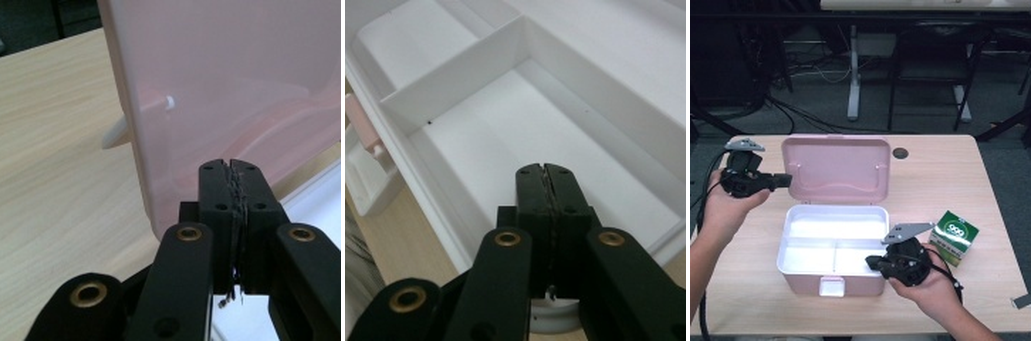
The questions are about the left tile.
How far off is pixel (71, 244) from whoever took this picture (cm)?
30.0 cm
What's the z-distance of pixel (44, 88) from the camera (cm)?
39.8 cm
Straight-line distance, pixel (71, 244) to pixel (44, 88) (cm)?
20.7 cm
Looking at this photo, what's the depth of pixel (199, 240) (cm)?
7.0 cm
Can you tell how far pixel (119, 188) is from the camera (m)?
0.335 m
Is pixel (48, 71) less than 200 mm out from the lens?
no
